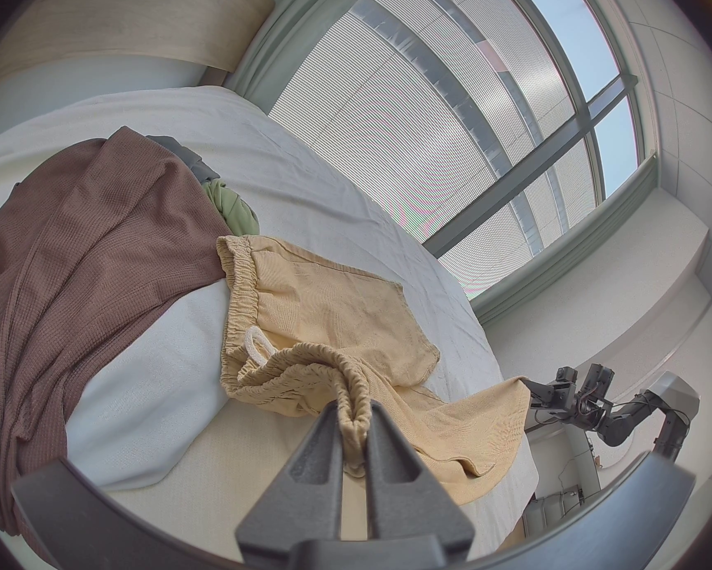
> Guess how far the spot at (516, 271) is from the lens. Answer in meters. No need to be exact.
~1.58 m
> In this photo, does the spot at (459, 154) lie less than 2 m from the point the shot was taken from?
yep
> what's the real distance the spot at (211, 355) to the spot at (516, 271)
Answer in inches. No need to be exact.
~82 in
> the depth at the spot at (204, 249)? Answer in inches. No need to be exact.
~8 in
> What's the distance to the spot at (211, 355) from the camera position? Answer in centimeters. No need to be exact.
~15 cm
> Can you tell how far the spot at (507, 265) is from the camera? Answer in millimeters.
~1606 mm
